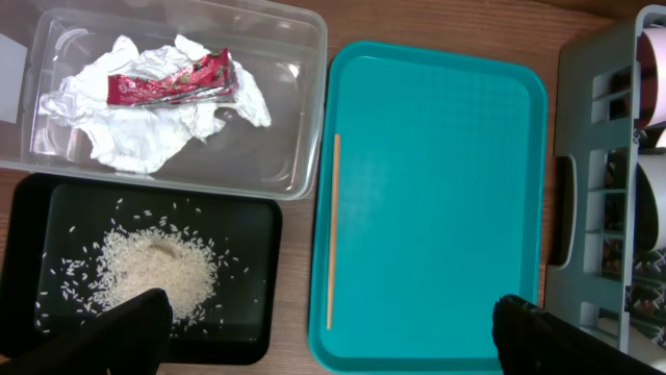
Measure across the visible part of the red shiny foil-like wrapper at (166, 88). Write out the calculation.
Physical size ~ 13.1 cm
Edge pixels: (107, 102), (233, 73)
Apparent size = sqrt((233 - 107)**2 + (102 - 73)**2) = 129 px
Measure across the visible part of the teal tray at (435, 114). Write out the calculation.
Physical size ~ 30.4 cm
Edge pixels: (317, 204), (541, 219)
Apparent size = sqrt((541 - 317)**2 + (219 - 204)**2) = 225 px
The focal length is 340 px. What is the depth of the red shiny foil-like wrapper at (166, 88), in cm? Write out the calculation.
Depth = focal length * physical size / apparent size = 340 * 13.1 / 129 = 34.5 cm
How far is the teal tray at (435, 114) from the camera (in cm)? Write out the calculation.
Depth = focal length * physical size / apparent size = 340 * 30.4 / 225 = 45.9 cm
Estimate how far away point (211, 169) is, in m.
0.404
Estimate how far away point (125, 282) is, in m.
0.383
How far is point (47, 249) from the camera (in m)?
0.372
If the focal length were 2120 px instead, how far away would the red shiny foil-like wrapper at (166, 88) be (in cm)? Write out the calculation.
Depth = focal length * physical size / apparent size = 2120 * 13.1 / 129 = 215.3 cm
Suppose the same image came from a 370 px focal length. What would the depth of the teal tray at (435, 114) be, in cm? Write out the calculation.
Depth = focal length * physical size / apparent size = 370 * 30.4 / 225 = 50.0 cm
